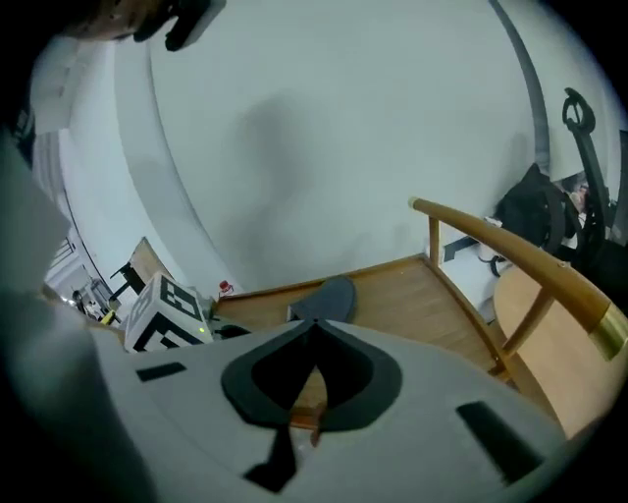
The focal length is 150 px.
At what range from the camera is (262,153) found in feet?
1.26

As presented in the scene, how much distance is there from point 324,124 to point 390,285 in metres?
0.45

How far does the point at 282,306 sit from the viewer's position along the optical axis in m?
0.36

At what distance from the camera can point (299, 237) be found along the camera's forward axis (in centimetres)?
49.9

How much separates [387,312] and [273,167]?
0.47m

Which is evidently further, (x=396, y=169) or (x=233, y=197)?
(x=233, y=197)

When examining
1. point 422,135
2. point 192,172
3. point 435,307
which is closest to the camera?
point 435,307

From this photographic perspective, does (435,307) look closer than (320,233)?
Yes

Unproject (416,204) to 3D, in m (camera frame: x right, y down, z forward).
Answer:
(0.220, -0.096, 0.283)

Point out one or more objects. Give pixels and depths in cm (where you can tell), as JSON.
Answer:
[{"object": "rail", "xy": [509, 246]}, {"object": "slipper", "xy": [330, 297], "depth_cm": 29.7}]

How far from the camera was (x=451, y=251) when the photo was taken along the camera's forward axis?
51.4 centimetres

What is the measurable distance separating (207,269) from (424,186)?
846mm

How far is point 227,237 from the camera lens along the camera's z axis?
50.6 centimetres

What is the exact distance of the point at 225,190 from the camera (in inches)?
16.94

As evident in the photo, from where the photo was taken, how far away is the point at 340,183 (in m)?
0.42

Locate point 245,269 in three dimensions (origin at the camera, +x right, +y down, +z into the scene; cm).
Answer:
(-28.7, 8.6, 56.6)

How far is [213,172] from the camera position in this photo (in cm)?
40.4

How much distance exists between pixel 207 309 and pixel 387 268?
0.36 meters
